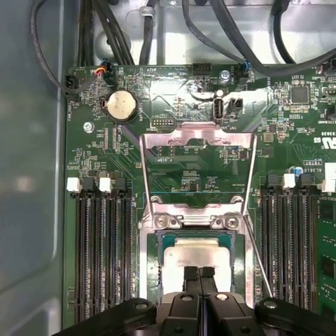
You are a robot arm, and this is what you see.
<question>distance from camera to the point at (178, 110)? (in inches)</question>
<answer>7.6 inches</answer>
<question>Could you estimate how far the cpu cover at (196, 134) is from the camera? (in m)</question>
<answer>0.184 metres</answer>
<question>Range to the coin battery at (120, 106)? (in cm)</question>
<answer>19.0 centimetres</answer>
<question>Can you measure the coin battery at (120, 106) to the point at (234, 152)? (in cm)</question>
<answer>8.3 centimetres</answer>
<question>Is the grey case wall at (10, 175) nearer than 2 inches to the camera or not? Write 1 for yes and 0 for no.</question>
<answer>0</answer>
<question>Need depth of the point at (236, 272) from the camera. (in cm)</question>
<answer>18.0 centimetres</answer>
